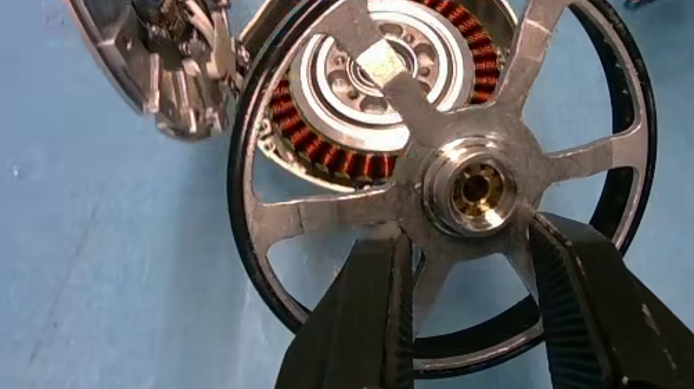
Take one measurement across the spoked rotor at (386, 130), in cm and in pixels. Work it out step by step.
True size ≈ 8.1 cm
Endpoints: (248, 80), (637, 222)
Size in the image = √((637 − 248)² + (222 − 80)²) = 414 px
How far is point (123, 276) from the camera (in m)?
0.177
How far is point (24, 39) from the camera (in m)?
0.212
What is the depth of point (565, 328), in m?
0.076
